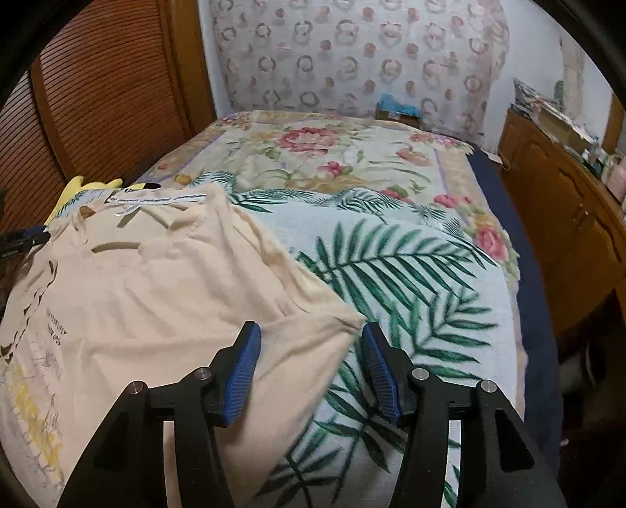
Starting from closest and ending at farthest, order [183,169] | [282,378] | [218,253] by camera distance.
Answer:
1. [282,378]
2. [218,253]
3. [183,169]

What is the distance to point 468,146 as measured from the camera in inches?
34.91

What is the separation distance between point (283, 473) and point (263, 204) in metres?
0.18

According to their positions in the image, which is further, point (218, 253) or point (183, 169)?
point (183, 169)

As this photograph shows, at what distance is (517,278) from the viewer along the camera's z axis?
0.41 meters

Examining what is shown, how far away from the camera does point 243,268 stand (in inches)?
5.63

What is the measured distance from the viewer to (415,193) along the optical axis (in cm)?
61.2

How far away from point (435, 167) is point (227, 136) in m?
0.84

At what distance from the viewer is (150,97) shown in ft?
2.29

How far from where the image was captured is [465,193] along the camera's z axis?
0.62 m

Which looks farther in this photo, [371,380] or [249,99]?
[249,99]

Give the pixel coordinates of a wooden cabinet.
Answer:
[567, 219]

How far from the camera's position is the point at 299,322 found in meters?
0.12

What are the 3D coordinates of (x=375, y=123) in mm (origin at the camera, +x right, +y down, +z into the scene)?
(303, -679, 989)

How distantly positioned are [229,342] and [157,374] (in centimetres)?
4.8

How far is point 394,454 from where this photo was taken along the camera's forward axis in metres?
0.08

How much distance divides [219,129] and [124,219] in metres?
1.01

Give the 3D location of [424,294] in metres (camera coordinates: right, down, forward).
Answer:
(0.065, 0.016, 0.130)
